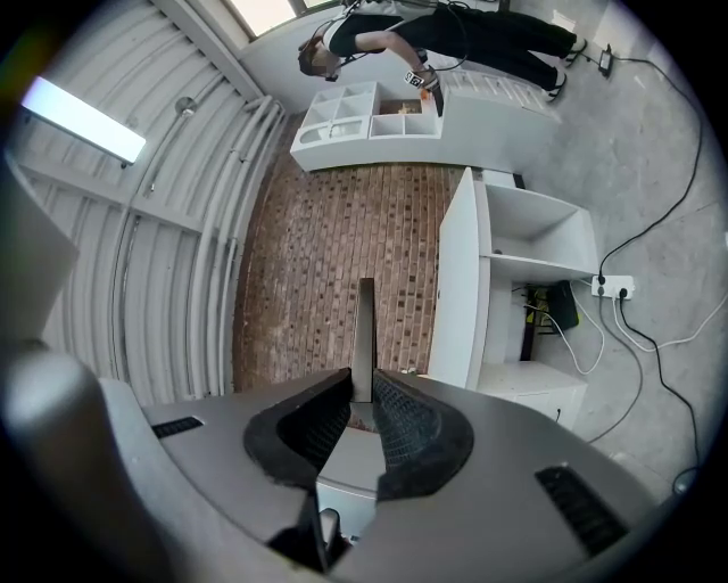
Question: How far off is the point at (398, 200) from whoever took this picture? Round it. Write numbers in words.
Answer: forty-nine inches

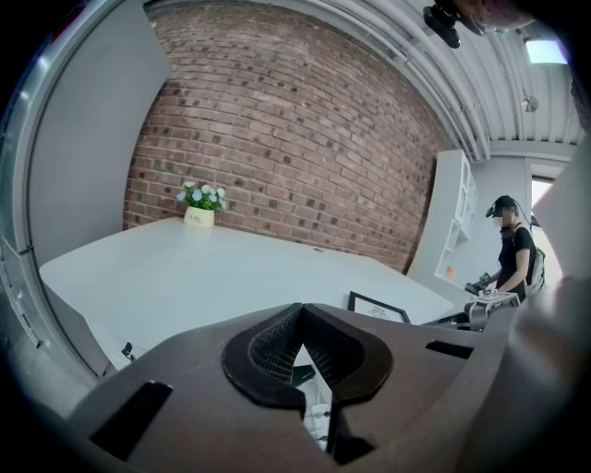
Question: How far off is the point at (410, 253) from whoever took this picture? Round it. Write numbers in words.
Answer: forty-six inches

